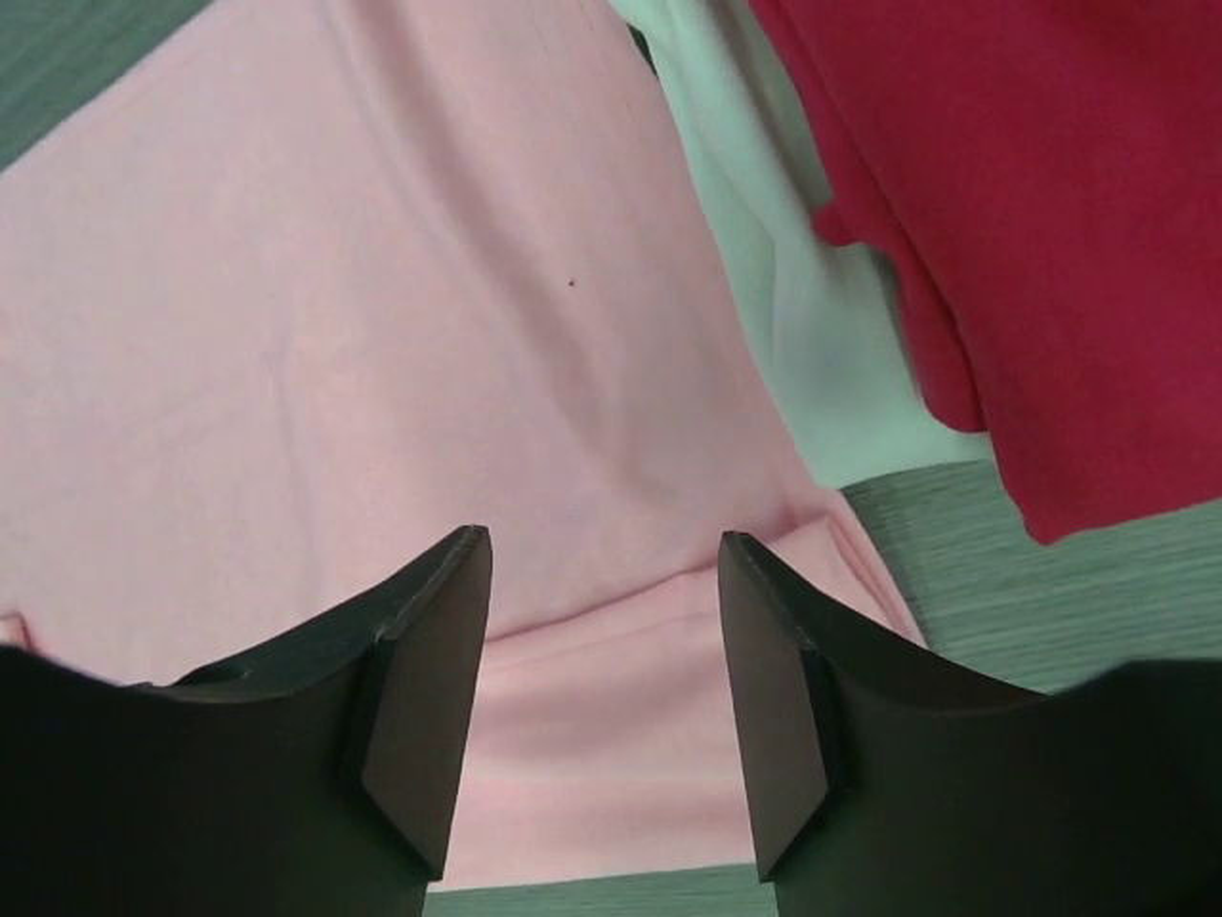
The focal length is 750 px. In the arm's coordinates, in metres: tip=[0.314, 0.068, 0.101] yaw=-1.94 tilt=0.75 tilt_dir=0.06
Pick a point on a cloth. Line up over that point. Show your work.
Cloth: at (1024, 151)
Spot straight below the gripper: (708, 463)
Gap right in the picture ≈ 0.069 m
Gap up in the picture ≈ 0.069 m
Picture right, in the arm's axes = (cos(yaw), sin(yaw)) = (cos(-1.94), sin(-1.94)) = (-0.361, -0.933)
Picture up, in the arm's axes = (-sin(yaw), cos(yaw)) = (0.933, -0.361)
Move = gap right × picture right + gap up × picture up = 0.069 × (-0.361, -0.933) + 0.069 × (0.933, -0.361) = (0.039, -0.089) m
New position = tip + move = (0.314, 0.068) + (0.039, -0.089) = (0.353, -0.021) m
Length of the move = √(0.039² + (-0.089)²) = 0.097 m
Lined up to begin with (within 0.02 m)? 0.097 ≥ 0.02, so no
